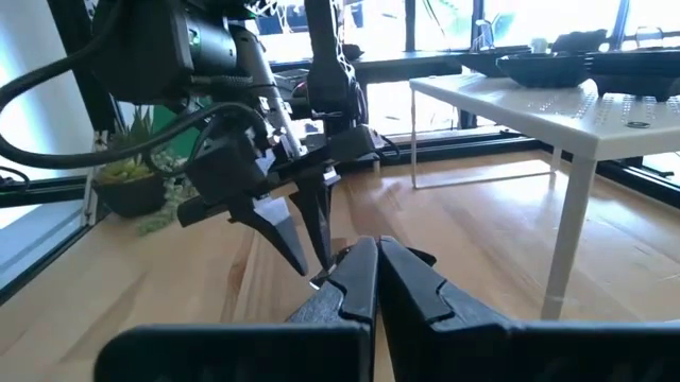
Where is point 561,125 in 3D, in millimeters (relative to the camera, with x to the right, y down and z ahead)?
(120, -36, 191)

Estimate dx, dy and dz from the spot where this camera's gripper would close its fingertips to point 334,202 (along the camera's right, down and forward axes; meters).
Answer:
(-0.028, -0.002, 0.375)

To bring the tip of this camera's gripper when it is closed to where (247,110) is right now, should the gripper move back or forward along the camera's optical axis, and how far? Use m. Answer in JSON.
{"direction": "forward", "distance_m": 0.129}

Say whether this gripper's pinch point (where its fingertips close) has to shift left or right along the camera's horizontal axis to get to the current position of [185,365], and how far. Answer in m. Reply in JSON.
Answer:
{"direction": "left", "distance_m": 0.027}

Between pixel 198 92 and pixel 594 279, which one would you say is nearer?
pixel 198 92

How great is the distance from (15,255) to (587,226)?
651 millimetres

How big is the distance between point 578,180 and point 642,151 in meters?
0.030

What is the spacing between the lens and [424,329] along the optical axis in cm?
6.1

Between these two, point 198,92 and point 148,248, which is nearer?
point 198,92

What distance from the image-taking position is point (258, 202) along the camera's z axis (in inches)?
11.20

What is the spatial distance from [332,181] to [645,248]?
313 millimetres

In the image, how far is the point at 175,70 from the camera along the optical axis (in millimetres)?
194

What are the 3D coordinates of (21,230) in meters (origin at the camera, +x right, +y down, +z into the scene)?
(-0.428, 0.053, 0.448)

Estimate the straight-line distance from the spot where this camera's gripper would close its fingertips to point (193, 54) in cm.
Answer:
17.2

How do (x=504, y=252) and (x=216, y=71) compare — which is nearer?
(x=216, y=71)

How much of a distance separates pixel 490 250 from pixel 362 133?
0.657ft

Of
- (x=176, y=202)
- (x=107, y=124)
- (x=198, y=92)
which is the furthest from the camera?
(x=107, y=124)

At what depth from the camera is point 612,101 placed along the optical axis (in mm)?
233

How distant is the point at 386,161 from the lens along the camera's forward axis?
60.6 cm

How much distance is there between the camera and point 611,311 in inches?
10.38

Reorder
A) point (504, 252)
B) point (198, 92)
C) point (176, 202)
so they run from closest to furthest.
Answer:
point (198, 92) → point (504, 252) → point (176, 202)

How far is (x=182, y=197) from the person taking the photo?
52.9 cm

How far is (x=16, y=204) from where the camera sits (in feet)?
1.685

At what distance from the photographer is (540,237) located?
365 mm

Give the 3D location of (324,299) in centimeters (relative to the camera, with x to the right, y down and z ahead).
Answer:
(-0.4, 2.1, 6.5)

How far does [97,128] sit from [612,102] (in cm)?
63.3

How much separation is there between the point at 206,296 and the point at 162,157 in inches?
10.43
